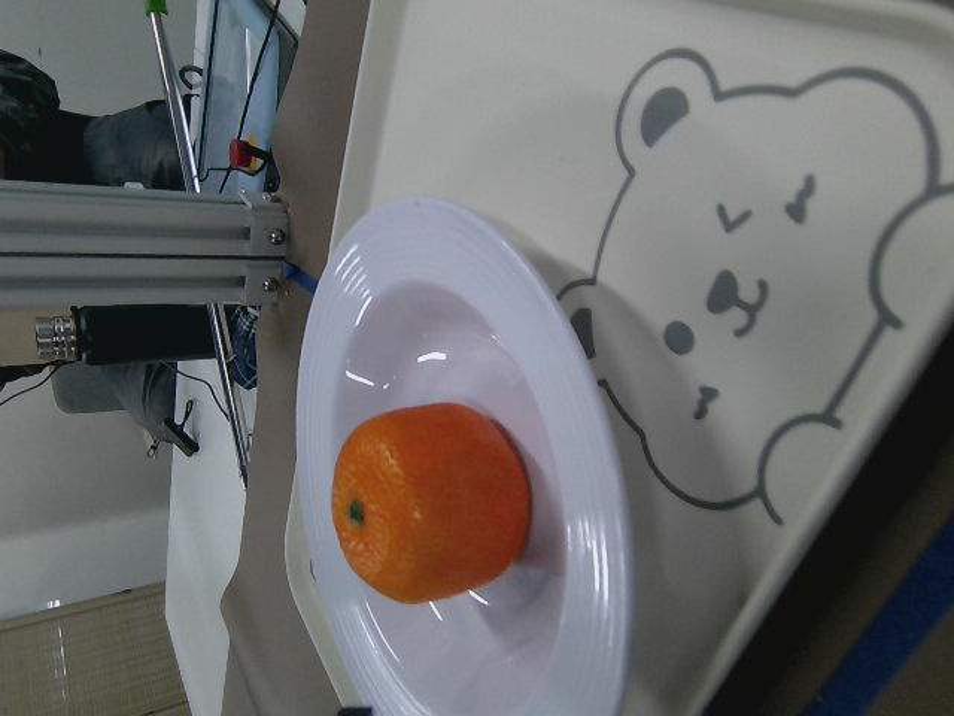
Prompt: I need the width of the orange. Answer in a sentence.
Response: It's about 6.9 cm across.

Prompt: Estimate depth: the round plate. Answer in a sentence.
Response: The depth is 26.5 cm.

Prompt: What's the depth to the orange? Tell me briefly.
Response: About 22.4 cm.

Prompt: Measure how far the round plate at (x=428, y=313) and the orange at (x=433, y=488) are from each other. Tell me briefly.
Response: 7.2 cm

